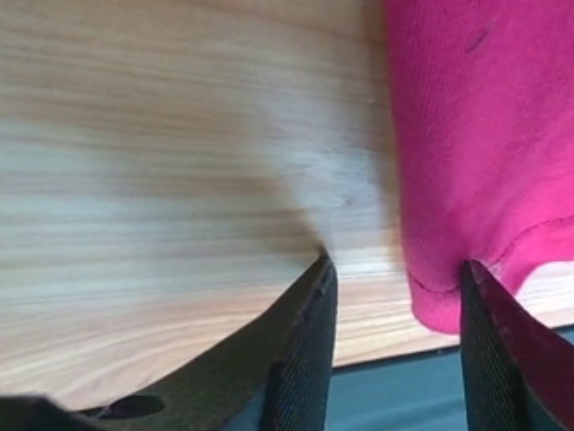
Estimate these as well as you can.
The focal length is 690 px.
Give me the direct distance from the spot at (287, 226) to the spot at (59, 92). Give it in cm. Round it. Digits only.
5
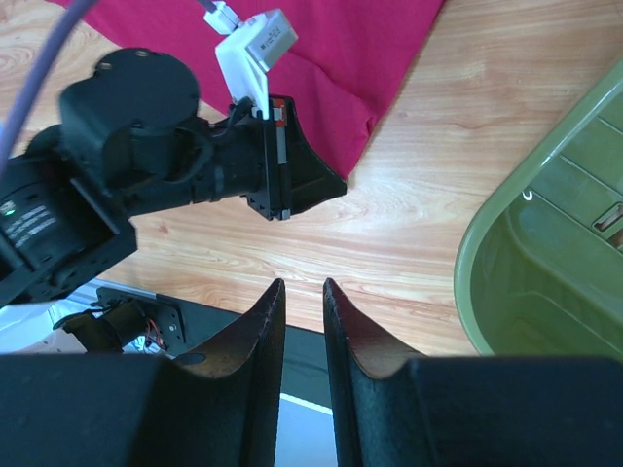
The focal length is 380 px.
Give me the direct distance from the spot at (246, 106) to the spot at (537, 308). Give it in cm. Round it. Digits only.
26
